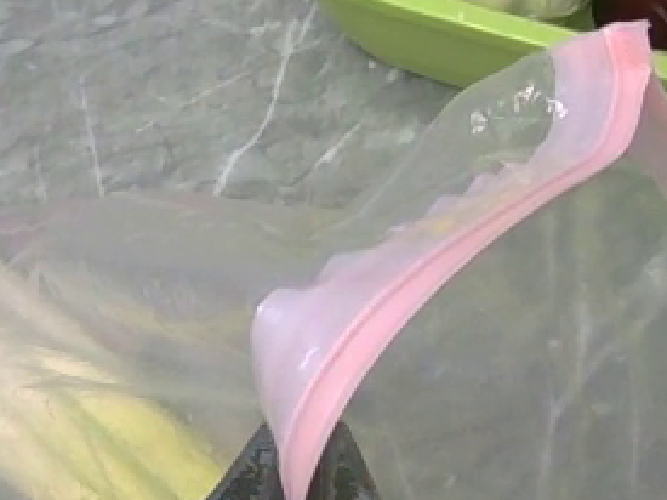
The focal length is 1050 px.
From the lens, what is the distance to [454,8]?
13.43 inches

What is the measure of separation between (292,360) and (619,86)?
0.065m

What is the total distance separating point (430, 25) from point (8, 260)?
18.1 centimetres

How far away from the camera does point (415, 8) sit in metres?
0.344

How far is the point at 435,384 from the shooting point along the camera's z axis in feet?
1.234

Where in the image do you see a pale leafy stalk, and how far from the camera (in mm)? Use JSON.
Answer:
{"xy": [23, 394], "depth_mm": 363}

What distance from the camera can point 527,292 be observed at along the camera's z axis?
0.387 m

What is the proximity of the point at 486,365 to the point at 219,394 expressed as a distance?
9.7 cm

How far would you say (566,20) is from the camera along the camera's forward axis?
0.377 metres

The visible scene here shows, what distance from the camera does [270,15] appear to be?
44.4cm

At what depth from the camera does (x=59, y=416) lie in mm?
358

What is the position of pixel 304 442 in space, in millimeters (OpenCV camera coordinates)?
(-3, 21, 115)

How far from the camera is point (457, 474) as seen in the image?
0.364 m

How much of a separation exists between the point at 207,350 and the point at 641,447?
15.9cm

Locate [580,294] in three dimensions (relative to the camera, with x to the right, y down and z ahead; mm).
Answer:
(92, 17, 386)
